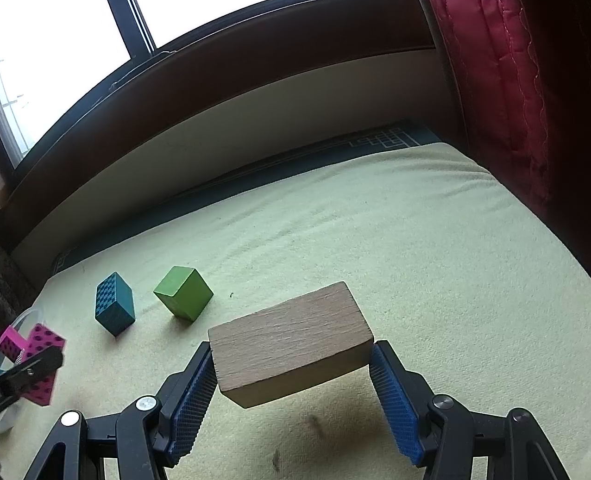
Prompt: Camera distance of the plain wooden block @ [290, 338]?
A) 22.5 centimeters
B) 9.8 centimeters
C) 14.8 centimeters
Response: B

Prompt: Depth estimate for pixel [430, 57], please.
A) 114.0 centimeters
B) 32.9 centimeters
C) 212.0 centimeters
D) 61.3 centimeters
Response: B

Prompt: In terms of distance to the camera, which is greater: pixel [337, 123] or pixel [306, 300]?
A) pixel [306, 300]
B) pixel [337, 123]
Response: B

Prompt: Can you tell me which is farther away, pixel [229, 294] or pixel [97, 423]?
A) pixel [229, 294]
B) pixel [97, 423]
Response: A

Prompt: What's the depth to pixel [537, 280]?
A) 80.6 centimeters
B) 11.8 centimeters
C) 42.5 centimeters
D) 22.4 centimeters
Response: B

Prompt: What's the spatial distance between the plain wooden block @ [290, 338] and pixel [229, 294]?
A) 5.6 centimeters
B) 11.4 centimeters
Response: B

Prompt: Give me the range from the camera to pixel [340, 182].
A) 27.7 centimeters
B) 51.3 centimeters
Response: A

